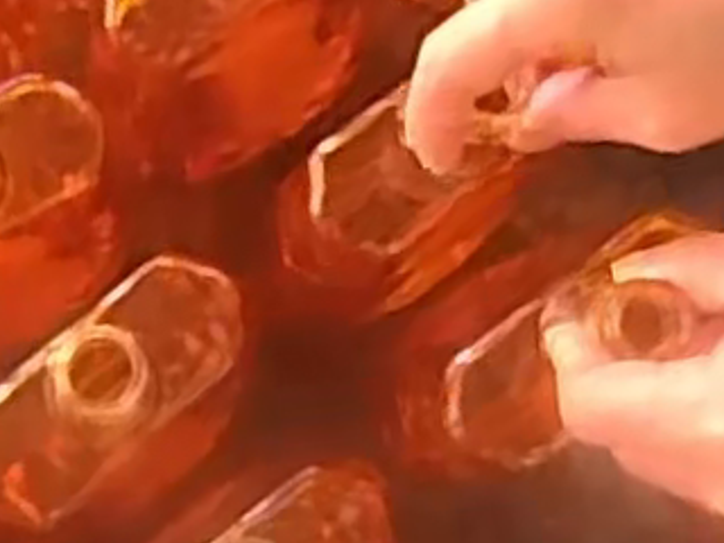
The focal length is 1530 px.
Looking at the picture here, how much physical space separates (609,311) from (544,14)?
8.9 cm

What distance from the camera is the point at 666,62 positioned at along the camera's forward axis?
14.42 inches

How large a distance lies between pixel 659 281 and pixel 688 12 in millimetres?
80

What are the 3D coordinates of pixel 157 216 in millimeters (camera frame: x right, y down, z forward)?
(-78, -21, 578)

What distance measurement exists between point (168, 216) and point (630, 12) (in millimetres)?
259

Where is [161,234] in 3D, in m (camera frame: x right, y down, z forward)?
(-0.076, -0.014, 0.580)

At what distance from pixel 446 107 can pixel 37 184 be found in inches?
6.37

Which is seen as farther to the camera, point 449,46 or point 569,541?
point 569,541

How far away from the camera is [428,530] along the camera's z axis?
59.9 centimetres

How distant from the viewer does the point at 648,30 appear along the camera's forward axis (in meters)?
0.363

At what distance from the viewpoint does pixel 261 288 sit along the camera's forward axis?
54.8 cm

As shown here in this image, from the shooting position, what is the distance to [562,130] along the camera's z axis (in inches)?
16.52

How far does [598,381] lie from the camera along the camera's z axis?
38.4cm

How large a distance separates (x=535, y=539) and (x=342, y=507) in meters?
0.165

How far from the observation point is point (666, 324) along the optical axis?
416mm

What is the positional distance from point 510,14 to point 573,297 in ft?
0.344

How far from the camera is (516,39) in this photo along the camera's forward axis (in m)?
0.373

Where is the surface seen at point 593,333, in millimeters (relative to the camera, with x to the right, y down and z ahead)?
(61, 17, 418)

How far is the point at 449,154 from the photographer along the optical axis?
416 millimetres
